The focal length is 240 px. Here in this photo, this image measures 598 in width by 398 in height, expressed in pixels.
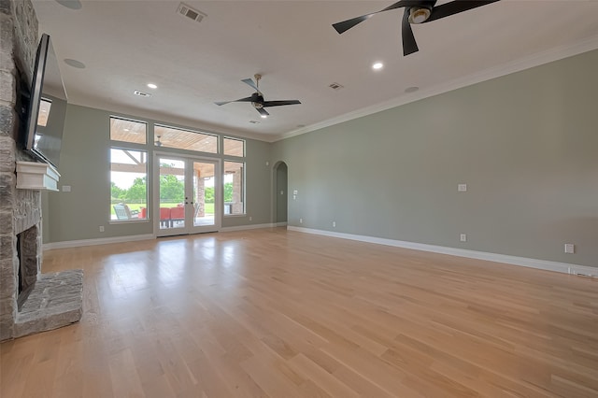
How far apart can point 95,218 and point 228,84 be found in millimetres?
4298

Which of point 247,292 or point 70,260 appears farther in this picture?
point 70,260

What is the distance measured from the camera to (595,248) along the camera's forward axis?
3.19m

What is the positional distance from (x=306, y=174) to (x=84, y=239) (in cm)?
574

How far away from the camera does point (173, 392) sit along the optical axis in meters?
1.28

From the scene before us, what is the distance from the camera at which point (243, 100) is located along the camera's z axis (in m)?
4.13

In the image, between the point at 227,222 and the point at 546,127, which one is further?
the point at 227,222

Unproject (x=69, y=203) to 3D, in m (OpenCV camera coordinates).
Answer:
(-4.93, 0.09, 5.06)

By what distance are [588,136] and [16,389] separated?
6.22 metres

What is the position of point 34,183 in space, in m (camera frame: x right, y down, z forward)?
(-2.20, -0.13, 1.95)

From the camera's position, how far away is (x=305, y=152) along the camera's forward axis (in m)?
7.50

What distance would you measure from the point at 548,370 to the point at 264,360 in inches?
70.2

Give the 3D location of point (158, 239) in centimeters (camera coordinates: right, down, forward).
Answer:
(-360, 104, 604)

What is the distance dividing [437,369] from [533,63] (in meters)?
4.72

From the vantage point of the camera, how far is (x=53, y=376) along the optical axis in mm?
1411

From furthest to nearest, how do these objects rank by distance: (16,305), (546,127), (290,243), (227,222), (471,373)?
1. (227,222)
2. (290,243)
3. (546,127)
4. (16,305)
5. (471,373)

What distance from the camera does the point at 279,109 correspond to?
18.7ft

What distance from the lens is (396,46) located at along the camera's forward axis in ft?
10.8

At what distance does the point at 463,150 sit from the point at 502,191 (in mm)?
937

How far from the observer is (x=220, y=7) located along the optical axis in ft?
8.73

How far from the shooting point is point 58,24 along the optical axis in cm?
289

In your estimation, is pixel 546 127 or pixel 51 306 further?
pixel 546 127

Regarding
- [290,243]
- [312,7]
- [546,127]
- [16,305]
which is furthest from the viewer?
[290,243]
